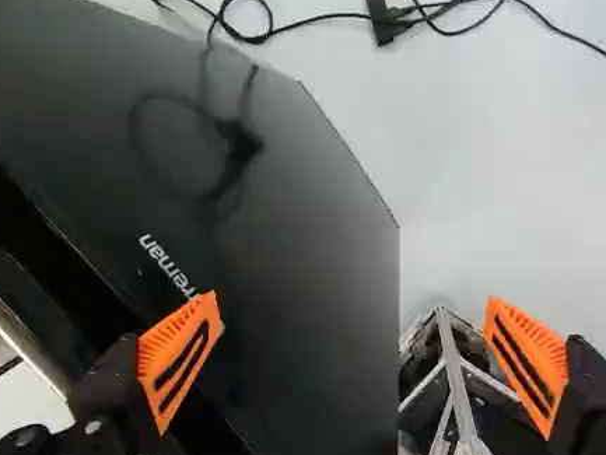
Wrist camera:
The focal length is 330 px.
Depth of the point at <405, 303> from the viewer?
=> Approx. 967 mm.
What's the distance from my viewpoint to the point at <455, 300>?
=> Approx. 924 mm.
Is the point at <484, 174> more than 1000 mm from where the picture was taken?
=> No.
